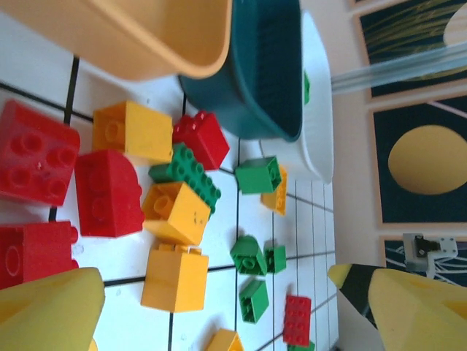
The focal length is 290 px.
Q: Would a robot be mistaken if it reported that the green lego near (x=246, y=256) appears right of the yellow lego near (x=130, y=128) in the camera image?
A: no
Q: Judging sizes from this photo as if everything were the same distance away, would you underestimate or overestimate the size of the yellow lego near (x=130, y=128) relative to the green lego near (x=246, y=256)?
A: overestimate
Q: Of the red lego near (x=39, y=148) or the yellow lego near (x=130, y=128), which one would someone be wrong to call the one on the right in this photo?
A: the red lego
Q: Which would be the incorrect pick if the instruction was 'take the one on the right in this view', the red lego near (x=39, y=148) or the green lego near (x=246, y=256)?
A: the red lego
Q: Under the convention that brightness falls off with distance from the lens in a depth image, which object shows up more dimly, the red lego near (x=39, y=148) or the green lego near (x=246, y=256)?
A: the green lego
